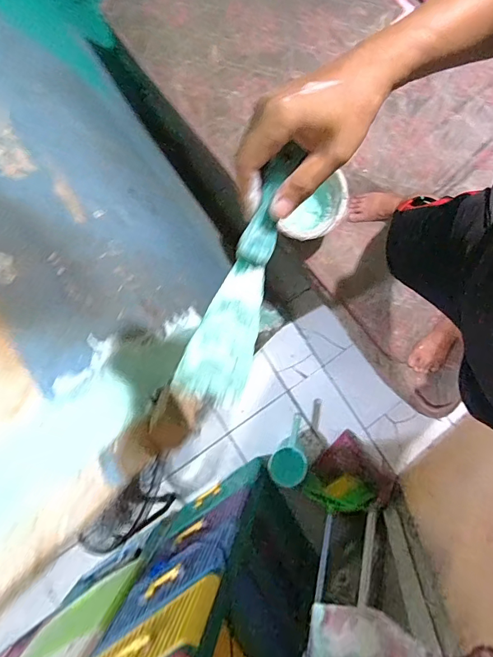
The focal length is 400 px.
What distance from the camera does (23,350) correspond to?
40.2 centimetres

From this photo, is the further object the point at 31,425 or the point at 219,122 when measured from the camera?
the point at 219,122

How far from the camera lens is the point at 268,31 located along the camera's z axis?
3.747ft

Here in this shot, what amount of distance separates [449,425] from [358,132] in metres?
1.749

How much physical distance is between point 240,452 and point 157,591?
60.2cm

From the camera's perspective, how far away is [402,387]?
4.050ft

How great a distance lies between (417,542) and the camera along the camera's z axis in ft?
4.942

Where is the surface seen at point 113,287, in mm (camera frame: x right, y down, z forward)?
(-173, -70, 598)

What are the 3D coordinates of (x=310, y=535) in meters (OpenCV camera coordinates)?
(0.269, 0.698, 1.716)

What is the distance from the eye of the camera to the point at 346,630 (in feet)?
1.230

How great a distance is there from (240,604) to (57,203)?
1215mm

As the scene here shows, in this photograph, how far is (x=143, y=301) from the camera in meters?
0.648

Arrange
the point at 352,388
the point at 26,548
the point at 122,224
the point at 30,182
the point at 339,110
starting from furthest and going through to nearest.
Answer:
the point at 352,388
the point at 122,224
the point at 30,182
the point at 26,548
the point at 339,110

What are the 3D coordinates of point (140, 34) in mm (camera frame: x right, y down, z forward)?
(-362, -982, 1207)

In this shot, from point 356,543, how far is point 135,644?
0.881 m

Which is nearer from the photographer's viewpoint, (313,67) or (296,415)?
(313,67)

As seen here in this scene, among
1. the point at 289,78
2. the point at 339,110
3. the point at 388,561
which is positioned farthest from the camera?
the point at 388,561

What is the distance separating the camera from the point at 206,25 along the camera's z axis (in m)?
1.184

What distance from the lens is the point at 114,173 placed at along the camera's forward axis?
0.870 m

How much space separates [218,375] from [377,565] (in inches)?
62.38

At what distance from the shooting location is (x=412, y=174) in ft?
3.789

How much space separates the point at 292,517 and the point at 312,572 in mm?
174

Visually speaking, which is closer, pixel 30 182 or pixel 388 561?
pixel 30 182
